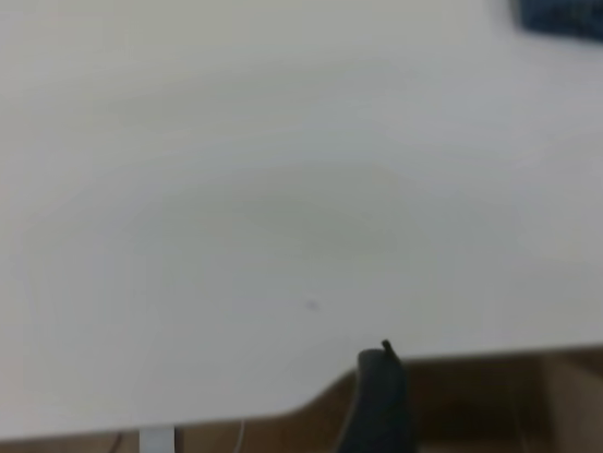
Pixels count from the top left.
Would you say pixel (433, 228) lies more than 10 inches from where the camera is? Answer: yes
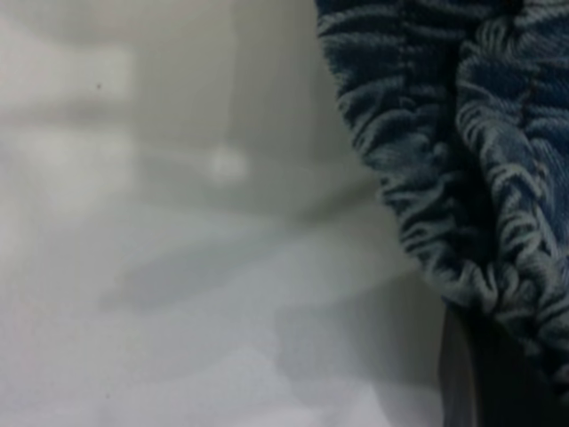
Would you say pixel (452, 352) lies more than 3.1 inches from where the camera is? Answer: yes
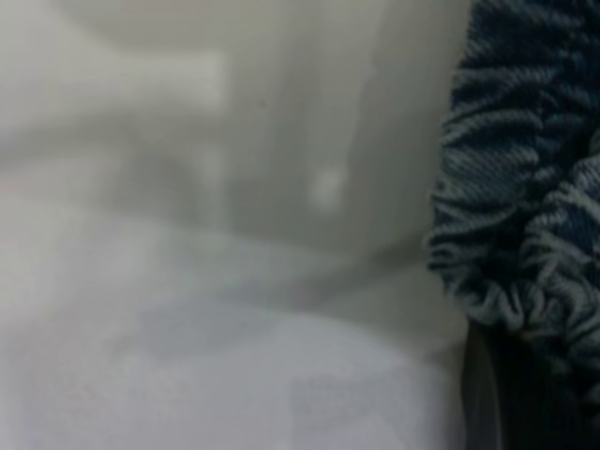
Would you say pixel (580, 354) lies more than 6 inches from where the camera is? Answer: no
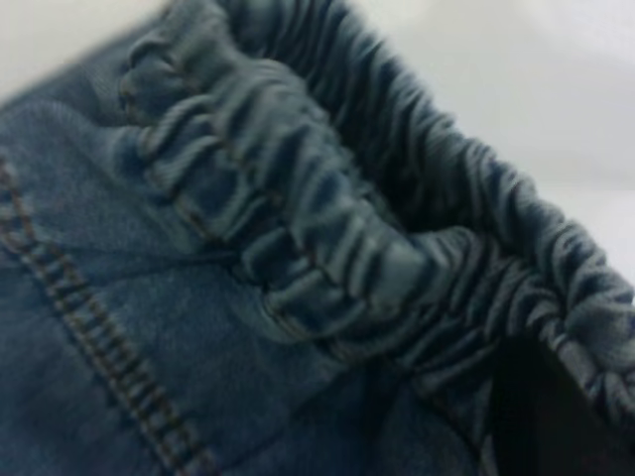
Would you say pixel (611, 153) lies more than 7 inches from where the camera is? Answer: yes
